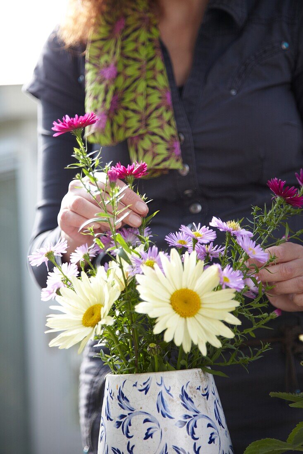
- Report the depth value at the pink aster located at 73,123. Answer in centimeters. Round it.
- 62 centimeters
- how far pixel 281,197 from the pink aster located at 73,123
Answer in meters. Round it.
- 0.20 meters
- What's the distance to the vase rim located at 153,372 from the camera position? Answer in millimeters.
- 600 millimeters
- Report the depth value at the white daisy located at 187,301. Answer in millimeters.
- 563 millimeters
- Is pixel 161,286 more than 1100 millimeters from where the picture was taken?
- No
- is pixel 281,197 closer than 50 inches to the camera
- Yes
